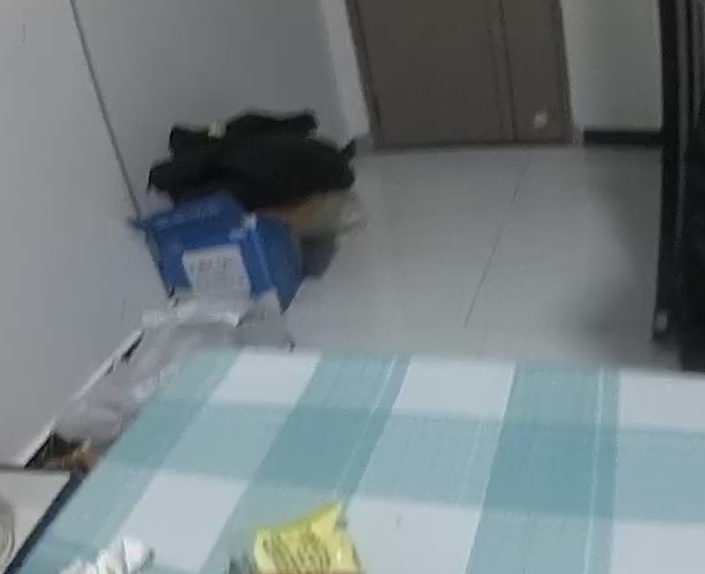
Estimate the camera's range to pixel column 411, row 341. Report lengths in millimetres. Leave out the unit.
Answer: 1275
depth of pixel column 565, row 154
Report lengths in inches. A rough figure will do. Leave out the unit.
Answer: 89
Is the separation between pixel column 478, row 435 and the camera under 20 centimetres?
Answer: no
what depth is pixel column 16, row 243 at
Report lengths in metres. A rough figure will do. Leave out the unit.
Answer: 1.09
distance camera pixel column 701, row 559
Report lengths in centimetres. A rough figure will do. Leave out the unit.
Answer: 24
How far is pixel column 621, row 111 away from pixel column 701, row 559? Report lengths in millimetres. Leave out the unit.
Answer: 2349
